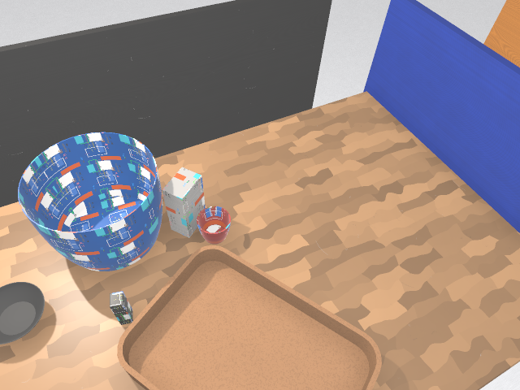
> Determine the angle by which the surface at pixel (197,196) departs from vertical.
0°.
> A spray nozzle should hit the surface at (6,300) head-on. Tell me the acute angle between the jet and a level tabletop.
46°.
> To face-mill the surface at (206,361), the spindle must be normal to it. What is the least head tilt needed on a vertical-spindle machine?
0°.
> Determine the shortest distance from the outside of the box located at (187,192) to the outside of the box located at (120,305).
17.2 cm.
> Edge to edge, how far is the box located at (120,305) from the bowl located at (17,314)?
11.7 cm.
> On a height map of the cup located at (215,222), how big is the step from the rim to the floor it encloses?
5.1 cm.
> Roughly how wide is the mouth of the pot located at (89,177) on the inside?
22.1 cm.
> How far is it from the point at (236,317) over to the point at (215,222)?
20.4 cm.
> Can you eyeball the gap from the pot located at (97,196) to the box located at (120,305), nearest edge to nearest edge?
6.7 cm.
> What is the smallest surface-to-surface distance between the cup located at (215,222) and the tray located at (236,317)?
2.4 cm.
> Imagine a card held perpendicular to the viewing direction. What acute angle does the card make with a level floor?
39°.
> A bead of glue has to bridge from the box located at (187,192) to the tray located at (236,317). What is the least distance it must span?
6.2 cm.
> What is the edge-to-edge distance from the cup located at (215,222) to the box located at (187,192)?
0.8 cm.
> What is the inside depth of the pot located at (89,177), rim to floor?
16.3 cm.
